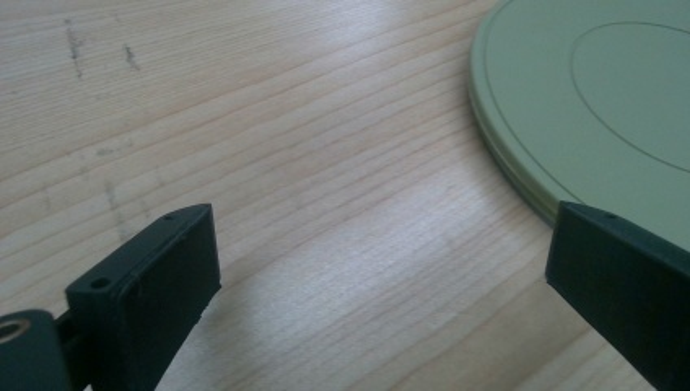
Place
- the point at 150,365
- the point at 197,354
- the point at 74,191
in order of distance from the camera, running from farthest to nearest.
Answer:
1. the point at 74,191
2. the point at 197,354
3. the point at 150,365

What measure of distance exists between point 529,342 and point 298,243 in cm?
7.7

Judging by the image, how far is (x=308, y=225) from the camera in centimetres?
12.0

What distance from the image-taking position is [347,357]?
3.98 inches

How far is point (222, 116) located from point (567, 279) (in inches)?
5.03

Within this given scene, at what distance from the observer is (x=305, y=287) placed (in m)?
0.110

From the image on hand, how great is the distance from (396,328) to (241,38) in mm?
142

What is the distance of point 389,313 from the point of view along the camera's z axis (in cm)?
10.7

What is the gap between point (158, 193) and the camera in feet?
0.404

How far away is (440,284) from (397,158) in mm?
49

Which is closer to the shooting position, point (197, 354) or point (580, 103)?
point (197, 354)

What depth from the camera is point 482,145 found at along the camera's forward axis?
0.141 m

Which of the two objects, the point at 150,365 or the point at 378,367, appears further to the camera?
the point at 378,367

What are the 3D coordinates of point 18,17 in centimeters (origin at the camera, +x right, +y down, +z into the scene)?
(-15.1, -8.3, 16.3)

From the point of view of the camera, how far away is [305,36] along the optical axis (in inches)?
6.56

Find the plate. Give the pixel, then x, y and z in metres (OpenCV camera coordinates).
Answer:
(593, 105), at (0.094, -0.035, 0.133)

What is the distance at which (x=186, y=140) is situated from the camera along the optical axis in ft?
0.440

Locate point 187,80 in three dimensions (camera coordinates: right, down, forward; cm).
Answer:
(-6.7, -4.9, 14.9)
